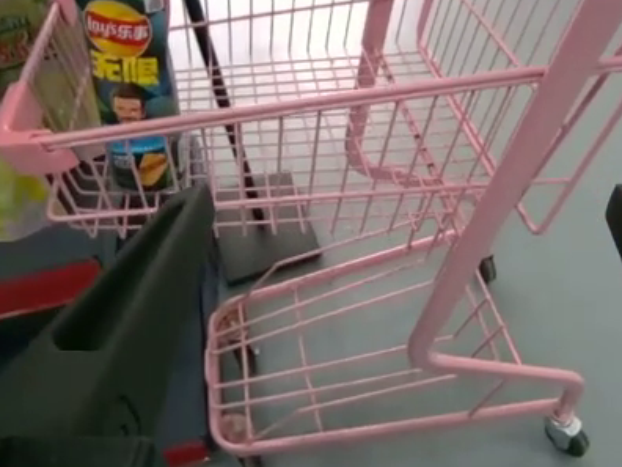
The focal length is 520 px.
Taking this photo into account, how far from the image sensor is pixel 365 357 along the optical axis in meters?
1.009

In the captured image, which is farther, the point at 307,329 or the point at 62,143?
the point at 307,329

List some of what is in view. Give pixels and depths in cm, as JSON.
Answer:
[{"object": "can", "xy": [128, 69], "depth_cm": 39.7}]

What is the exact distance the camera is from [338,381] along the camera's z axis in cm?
99.4

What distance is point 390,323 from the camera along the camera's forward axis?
1067mm

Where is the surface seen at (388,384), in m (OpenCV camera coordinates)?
(0.149, 0.288, 0.981)

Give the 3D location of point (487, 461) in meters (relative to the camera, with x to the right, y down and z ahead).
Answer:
(0.314, 0.406, 0.897)

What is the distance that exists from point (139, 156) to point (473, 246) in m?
0.300

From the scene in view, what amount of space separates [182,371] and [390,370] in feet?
1.255

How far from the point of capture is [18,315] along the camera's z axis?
23.71 inches

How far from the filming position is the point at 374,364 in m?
1.014

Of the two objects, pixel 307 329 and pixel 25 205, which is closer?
pixel 25 205

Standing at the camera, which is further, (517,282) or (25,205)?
(517,282)

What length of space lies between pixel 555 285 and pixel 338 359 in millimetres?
513

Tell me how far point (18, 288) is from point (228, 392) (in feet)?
1.452

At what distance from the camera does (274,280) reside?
1.150 meters

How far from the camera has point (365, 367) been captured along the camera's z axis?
1.011m

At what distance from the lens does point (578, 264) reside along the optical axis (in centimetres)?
112.9
